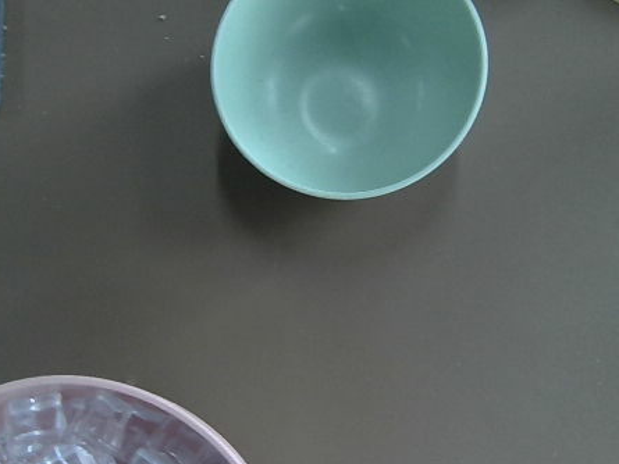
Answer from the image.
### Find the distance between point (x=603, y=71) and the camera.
37.1 centimeters

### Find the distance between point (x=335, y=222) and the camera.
36.7 centimeters

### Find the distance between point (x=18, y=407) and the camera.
28.6 centimeters

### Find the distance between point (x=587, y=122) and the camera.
36.7 centimeters

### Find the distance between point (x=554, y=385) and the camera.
34.6 centimeters

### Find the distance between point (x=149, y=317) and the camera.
36.5 centimeters

